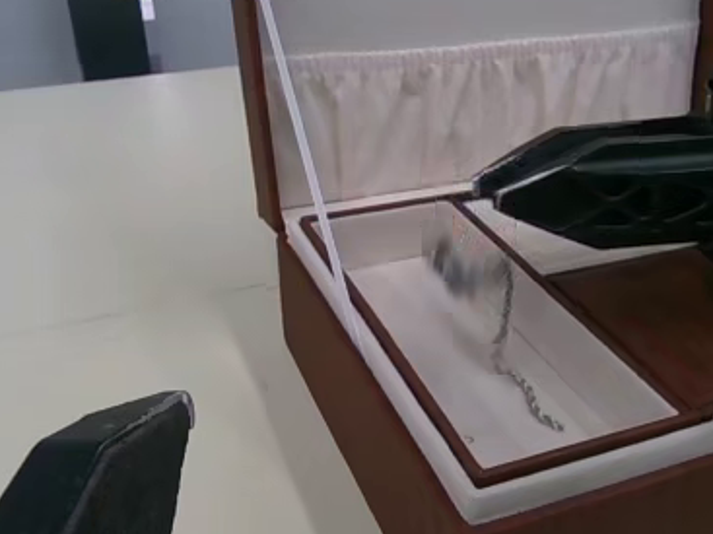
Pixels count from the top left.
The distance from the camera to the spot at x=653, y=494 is 18.4cm.
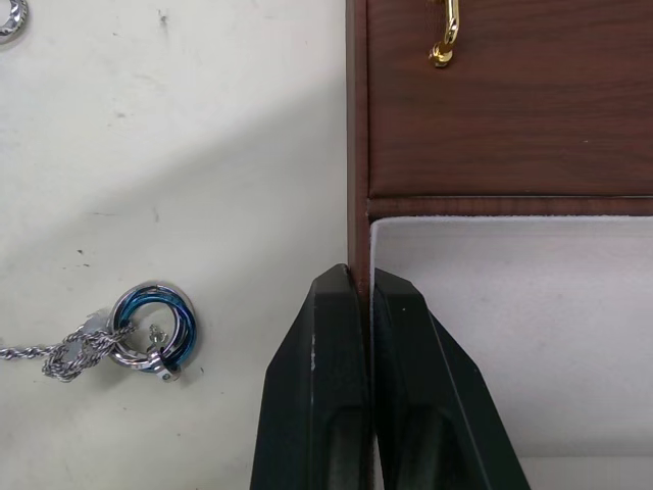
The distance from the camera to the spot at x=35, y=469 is 10.4cm.
